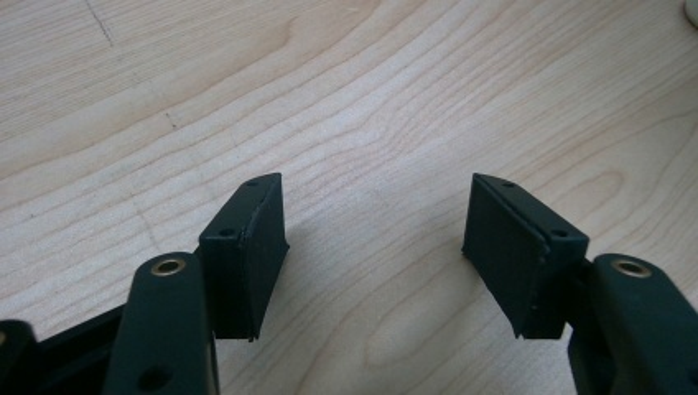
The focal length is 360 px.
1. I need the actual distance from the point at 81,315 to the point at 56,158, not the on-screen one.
That's roughly 5.8 cm.
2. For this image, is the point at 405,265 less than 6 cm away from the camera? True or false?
False.
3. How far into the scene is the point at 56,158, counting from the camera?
12.0 cm.
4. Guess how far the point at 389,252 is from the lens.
I'd say 10.6 cm.
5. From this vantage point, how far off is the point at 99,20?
15.6 cm from the camera.
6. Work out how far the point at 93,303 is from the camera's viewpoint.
Around 9.8 cm.
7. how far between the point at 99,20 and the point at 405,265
They're about 16.8 cm apart.
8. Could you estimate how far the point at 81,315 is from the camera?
Roughly 9.6 cm.
